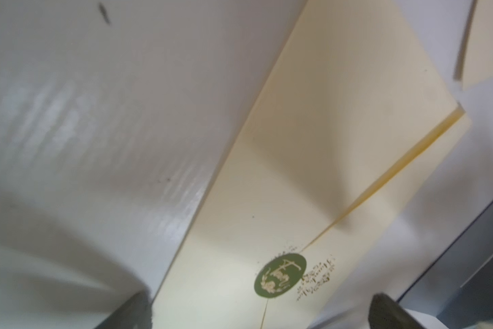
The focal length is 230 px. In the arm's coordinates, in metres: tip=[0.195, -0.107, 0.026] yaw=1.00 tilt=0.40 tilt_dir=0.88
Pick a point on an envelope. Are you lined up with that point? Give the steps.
Envelope: pixel (305, 186)
Spot straight below the gripper: (243, 262)
Gap right in the picture ≈ 0.032 m
Gap up in the picture ≈ 0.035 m
Picture right, in the arm's axes = (cos(yaw), sin(yaw)) = (cos(1.00), sin(1.00)) = (0.540, 0.841)
Picture up, in the arm's axes = (-sin(yaw), cos(yaw)) = (-0.841, 0.540)
Move = gap right × picture right + gap up × picture up = 0.032 × (0.540, 0.841) + 0.035 × (-0.841, 0.540) = (-0.012, 0.046) m
Target = tip + move = (0.195, -0.107) + (-0.012, 0.046) = (0.183, -0.061) m
Length of the move = √((-0.012)² + 0.046²) = 0.048 m
Lined up (within 0.02 m)? 0.048 ≥ 0.02, so no
